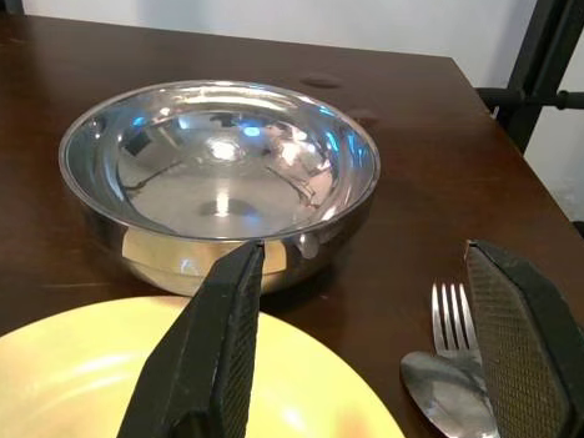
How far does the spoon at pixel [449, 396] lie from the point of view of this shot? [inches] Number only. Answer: 8.8
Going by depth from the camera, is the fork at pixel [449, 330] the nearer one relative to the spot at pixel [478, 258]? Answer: no
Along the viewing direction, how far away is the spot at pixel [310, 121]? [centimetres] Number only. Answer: 30.5
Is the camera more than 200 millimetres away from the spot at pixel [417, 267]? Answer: yes
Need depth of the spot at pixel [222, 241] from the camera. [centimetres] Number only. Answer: 20.6
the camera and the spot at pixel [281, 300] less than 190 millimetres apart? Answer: no
